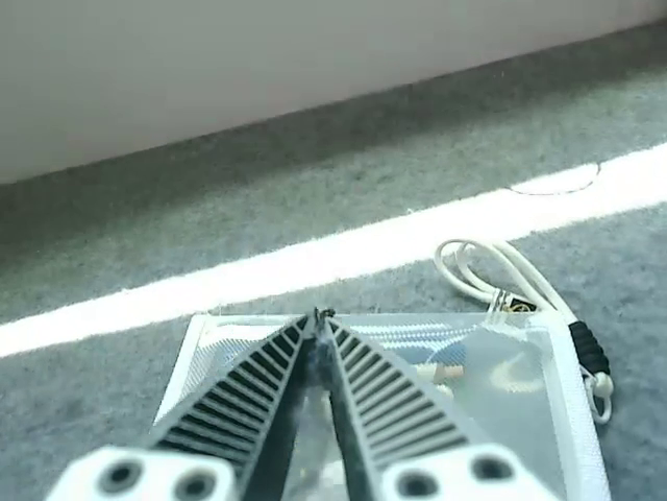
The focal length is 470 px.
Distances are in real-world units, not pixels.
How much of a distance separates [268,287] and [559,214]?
8.37 inches

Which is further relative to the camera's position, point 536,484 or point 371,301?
point 371,301

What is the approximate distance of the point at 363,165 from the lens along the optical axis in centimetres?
41.4

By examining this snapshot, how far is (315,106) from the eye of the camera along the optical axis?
500 millimetres

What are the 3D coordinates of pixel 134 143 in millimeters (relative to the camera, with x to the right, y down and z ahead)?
(-201, -108, 479)

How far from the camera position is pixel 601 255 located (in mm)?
305

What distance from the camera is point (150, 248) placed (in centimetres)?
37.6

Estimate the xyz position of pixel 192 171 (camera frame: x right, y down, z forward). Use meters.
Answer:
(-0.133, -0.074, 0.445)

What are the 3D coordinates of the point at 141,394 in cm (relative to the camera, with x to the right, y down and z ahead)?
(-11.5, 8.6, 28.4)

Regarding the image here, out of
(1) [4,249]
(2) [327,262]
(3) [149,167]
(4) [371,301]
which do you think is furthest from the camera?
(3) [149,167]

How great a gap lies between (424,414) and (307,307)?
0.729 ft

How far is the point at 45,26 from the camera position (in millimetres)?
389

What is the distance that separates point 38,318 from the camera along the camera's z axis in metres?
0.340

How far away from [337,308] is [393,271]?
4.7 centimetres

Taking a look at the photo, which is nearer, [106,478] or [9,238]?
[106,478]

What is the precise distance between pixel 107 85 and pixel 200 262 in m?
0.208

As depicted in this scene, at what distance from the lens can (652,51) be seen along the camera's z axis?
0.482 meters

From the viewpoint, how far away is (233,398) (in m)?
0.098

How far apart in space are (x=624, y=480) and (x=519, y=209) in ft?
0.622

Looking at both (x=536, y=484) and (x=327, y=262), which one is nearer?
(x=536, y=484)

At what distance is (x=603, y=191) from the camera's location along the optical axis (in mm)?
347

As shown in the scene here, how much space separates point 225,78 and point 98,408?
0.316 m

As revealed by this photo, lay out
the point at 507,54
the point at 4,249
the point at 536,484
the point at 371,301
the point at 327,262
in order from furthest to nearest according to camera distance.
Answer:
the point at 507,54, the point at 4,249, the point at 327,262, the point at 371,301, the point at 536,484
